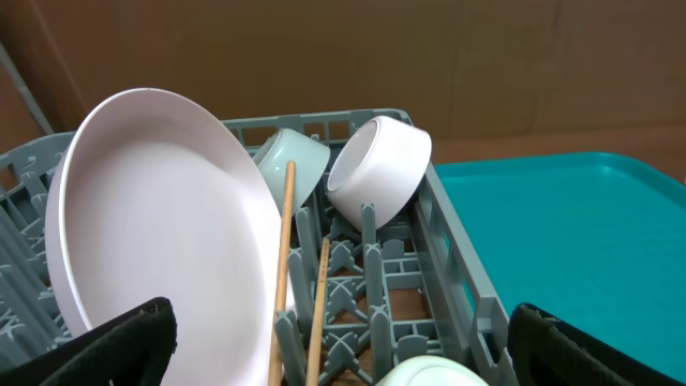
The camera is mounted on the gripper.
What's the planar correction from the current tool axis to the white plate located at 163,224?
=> 9.8cm left / 2.6cm down
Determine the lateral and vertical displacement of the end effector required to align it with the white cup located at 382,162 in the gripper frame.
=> 3.2cm right / 3.3cm down
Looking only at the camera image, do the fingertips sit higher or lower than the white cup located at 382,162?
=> lower
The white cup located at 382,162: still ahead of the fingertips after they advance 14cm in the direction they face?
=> yep
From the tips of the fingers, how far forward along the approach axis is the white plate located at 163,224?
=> 9.1cm
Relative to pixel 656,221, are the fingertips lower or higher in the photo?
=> lower
